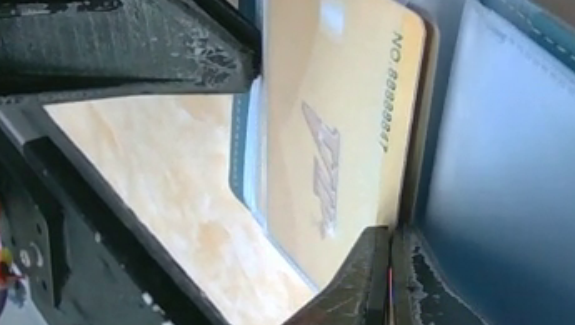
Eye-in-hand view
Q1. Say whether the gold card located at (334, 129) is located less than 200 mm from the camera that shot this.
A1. Yes.

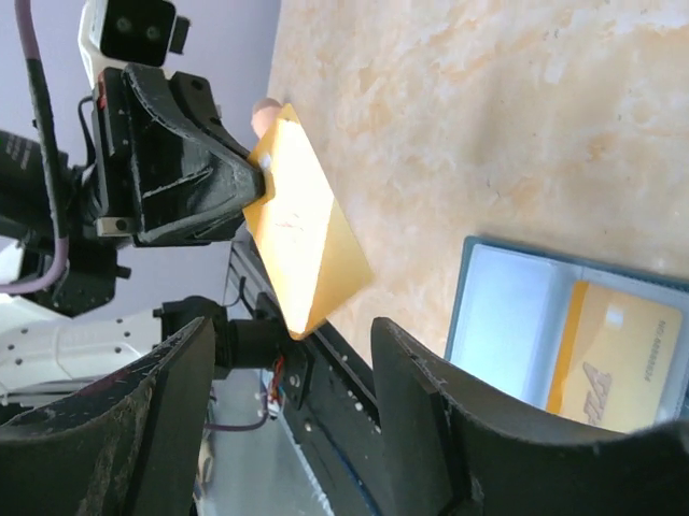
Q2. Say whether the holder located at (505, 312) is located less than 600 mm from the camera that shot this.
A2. Yes.

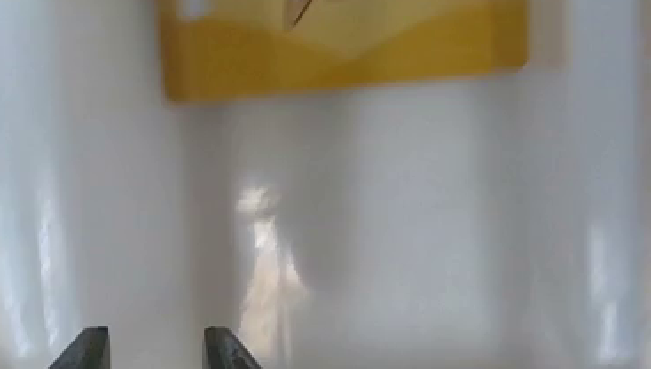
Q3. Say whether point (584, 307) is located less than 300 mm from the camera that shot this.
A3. Yes.

